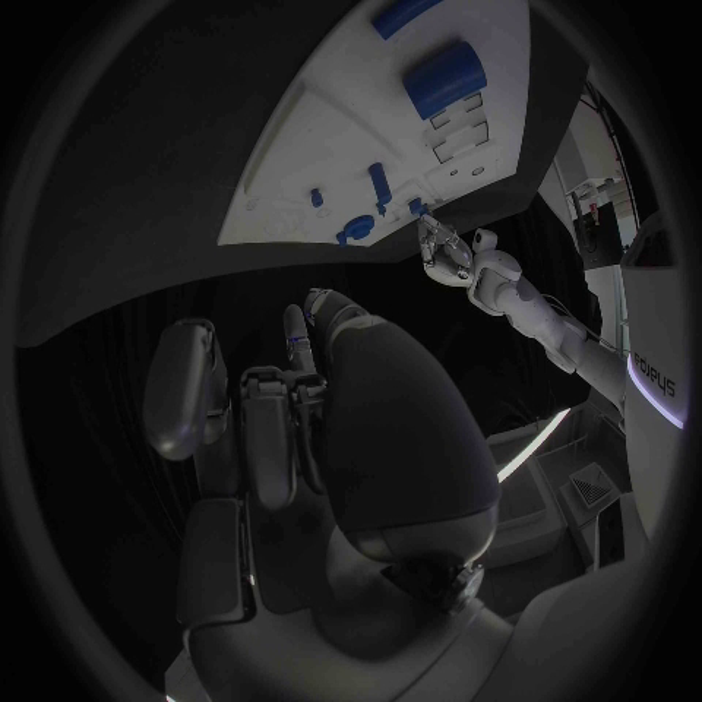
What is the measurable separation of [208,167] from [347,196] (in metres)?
0.170

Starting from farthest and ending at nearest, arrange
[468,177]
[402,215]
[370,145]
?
[402,215] > [468,177] > [370,145]

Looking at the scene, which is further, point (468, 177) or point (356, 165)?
point (468, 177)

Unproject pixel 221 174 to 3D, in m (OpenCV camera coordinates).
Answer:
(-0.119, -0.134, 0.136)

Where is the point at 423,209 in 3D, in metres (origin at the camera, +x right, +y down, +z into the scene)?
(0.145, -0.211, 0.317)

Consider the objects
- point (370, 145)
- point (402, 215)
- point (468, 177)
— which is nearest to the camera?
point (370, 145)

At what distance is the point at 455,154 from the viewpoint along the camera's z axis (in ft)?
0.554

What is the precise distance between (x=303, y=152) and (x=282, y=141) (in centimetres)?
2.5

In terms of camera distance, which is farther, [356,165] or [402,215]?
[402,215]

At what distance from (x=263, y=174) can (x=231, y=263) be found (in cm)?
21.2

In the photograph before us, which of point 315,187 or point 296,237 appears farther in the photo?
point 296,237

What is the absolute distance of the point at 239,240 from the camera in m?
0.244

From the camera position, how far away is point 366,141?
0.143 meters

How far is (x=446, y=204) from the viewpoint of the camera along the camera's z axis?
352 millimetres

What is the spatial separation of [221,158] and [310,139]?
8.1cm

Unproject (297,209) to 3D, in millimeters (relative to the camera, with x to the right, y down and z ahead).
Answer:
(-66, -154, 237)

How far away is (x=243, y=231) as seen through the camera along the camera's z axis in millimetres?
231

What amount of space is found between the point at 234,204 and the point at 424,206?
0.325 meters

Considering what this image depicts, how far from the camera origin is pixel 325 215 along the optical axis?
276mm

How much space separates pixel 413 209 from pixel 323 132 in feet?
0.772

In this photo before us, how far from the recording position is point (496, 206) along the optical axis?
411 millimetres

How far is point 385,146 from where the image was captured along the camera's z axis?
0.518ft

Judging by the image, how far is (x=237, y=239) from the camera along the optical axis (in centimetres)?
24.0
